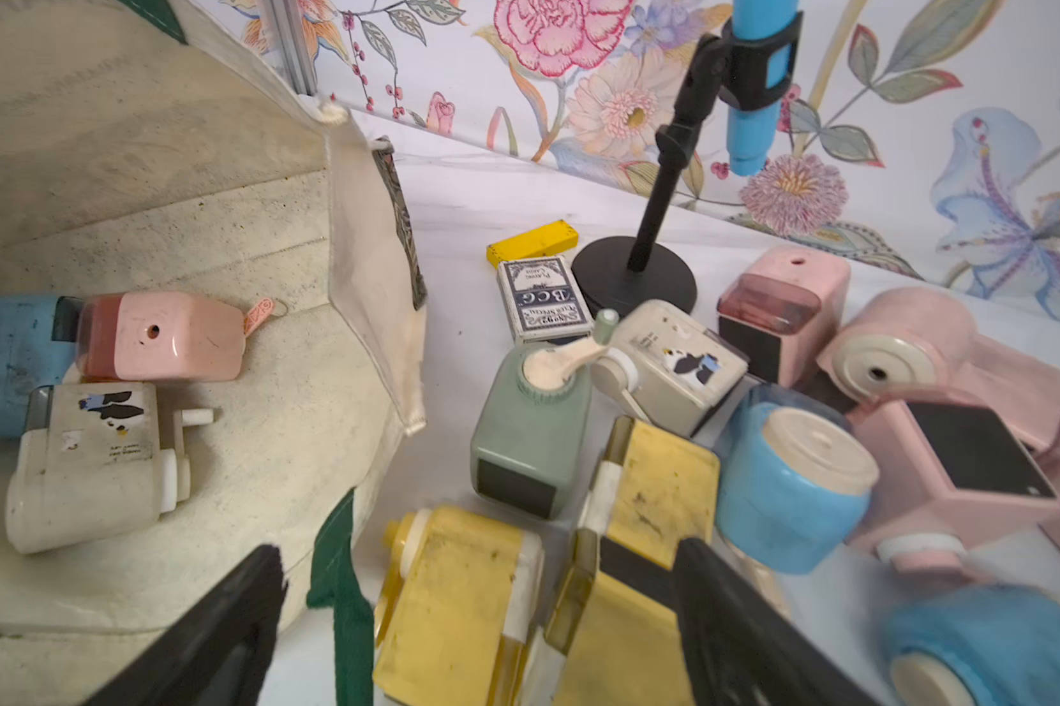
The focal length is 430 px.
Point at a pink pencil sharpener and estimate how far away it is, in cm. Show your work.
Location: (147, 337)
Endpoints: (160, 292), (160, 379)
Span in the image = 379 - 292 = 87 px
Real span ≈ 5.3 cm
Distance from the camera = focal length * real span / span in the image = 430 * 5.3 / 87 = 26.2 cm
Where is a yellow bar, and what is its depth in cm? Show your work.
Location: (551, 238)
Endpoints: (489, 261), (576, 230)
Span in the image = sqrt((576 - 489)^2 + (261 - 230)^2) = 92 px
Real span ≈ 9.5 cm
Distance from the camera = focal length * real span / span in the image = 430 * 9.5 / 92 = 44.4 cm
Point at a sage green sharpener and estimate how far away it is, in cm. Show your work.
Location: (533, 416)
Endpoints: (490, 390), (587, 417)
Span in the image = sqrt((587 - 490)^2 + (417 - 390)^2) = 101 px
Real span ≈ 5.6 cm
Distance from the camera = focal length * real span / span in the image = 430 * 5.6 / 101 = 23.8 cm
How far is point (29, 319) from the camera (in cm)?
27.4
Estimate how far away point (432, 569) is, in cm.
20.7
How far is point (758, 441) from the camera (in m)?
0.222
